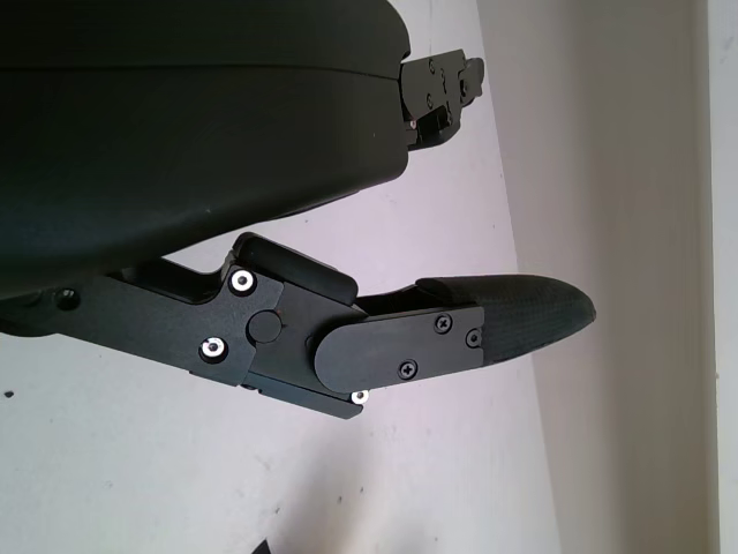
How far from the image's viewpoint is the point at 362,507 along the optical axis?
0.309 metres

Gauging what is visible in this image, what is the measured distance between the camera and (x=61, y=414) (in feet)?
0.539

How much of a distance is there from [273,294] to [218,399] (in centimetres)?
16.4

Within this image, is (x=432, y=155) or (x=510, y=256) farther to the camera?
(x=510, y=256)

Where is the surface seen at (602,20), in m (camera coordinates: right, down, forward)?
(0.232, -0.251, 0.445)

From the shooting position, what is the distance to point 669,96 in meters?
0.432

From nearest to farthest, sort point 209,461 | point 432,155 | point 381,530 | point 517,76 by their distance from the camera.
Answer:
point 209,461, point 381,530, point 432,155, point 517,76

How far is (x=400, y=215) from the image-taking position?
367 mm

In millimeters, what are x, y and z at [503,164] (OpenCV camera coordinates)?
(165, -133, 552)

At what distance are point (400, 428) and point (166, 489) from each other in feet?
0.629

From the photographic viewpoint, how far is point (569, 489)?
63.3cm

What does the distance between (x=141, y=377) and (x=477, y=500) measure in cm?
37.6

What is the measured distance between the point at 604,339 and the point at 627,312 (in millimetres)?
46

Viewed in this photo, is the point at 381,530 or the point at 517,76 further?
the point at 517,76

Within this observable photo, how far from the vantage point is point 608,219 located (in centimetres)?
50.3

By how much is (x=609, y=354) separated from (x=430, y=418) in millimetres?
291

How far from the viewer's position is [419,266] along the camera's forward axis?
387mm

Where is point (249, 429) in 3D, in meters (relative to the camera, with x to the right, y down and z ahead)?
(-0.063, 0.082, 0.237)

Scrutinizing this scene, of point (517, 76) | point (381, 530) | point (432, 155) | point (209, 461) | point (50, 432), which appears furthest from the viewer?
point (517, 76)

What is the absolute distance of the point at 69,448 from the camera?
166 millimetres

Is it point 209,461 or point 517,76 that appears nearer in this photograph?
point 209,461

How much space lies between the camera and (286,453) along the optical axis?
0.840 feet

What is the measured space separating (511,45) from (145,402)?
1.682ft
